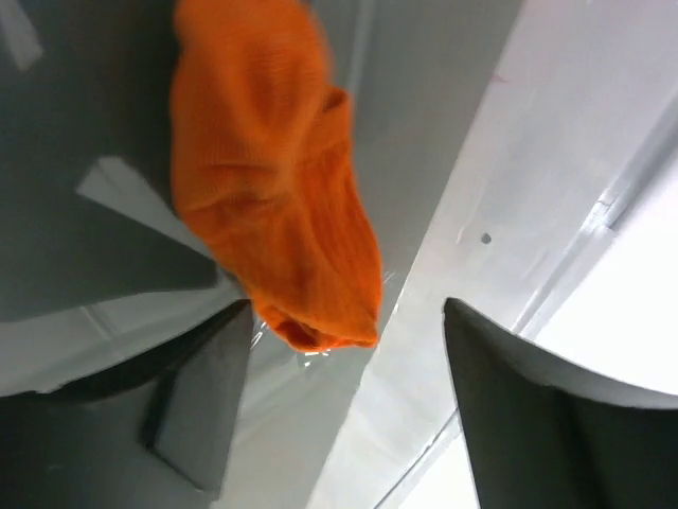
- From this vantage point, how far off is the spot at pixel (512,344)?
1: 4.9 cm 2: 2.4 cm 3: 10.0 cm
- 3: 10.0 cm
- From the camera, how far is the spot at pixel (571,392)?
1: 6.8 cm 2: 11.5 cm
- 1: 6.8 cm
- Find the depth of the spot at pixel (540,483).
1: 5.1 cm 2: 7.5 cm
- 2: 7.5 cm
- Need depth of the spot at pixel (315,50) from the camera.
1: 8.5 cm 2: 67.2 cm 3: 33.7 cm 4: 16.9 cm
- 1: 8.5 cm
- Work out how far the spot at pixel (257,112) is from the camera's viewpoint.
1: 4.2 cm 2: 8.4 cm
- 2: 8.4 cm
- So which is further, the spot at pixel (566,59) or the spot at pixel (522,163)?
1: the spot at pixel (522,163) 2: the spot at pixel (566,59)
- 1: the spot at pixel (522,163)
